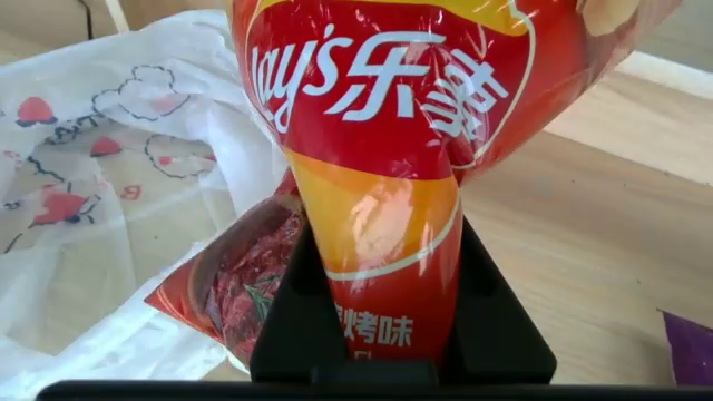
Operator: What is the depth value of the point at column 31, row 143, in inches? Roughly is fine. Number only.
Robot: 13
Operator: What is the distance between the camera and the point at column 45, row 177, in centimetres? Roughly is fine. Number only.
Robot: 33
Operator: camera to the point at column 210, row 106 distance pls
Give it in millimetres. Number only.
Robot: 345
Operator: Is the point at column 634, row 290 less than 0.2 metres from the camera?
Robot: nope
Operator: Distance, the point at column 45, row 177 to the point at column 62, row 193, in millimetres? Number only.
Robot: 23
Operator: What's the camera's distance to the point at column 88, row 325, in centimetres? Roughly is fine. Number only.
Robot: 27
